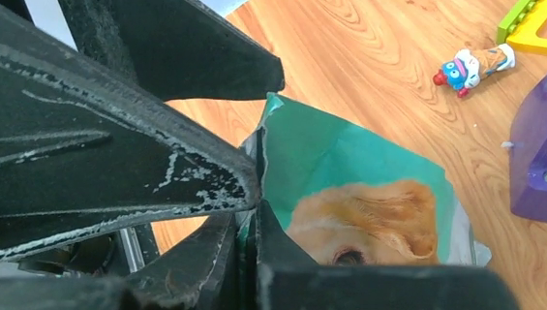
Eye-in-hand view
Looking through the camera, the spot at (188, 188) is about 9.4 cm away.
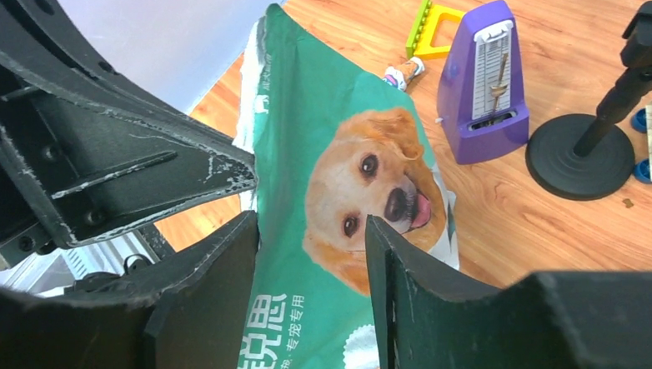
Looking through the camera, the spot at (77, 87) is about 12.9 cm away.
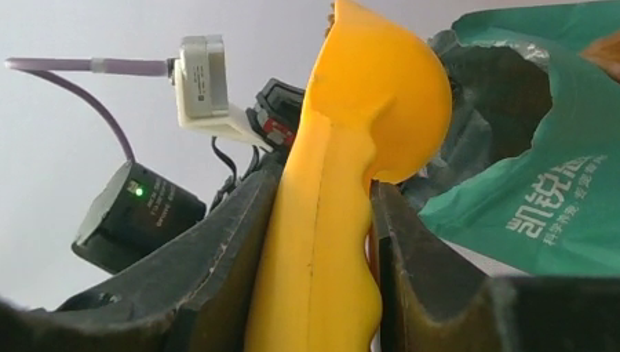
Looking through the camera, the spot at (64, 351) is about 4.6 cm away.
